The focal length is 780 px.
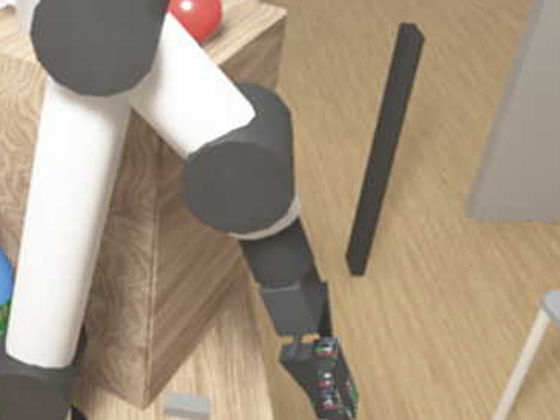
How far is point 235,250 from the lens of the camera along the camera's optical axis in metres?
1.20

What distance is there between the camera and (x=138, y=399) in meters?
1.07

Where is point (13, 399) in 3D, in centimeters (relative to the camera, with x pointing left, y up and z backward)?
(29.7, -21.4, -85.0)

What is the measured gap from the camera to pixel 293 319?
81.5 cm

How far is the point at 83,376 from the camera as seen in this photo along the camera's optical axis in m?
1.11

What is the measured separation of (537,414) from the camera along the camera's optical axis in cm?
222.0

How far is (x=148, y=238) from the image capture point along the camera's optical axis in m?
0.91

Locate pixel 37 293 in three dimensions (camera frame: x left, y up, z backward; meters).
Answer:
(0.248, -0.087, -0.780)

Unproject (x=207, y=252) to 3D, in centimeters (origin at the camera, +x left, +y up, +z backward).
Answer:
(10.0, -5.9, -108.9)

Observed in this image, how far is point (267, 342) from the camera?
2269 millimetres

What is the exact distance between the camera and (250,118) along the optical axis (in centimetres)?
71.3

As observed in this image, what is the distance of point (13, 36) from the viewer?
0.90 meters
